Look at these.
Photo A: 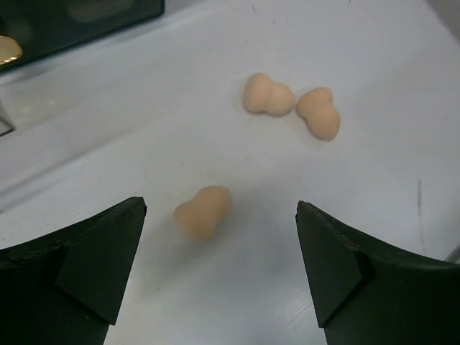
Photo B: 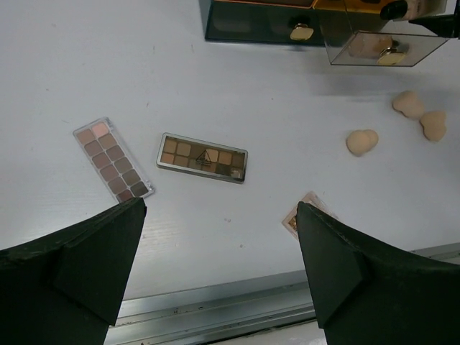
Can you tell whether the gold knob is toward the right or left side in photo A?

left

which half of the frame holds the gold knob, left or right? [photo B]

right

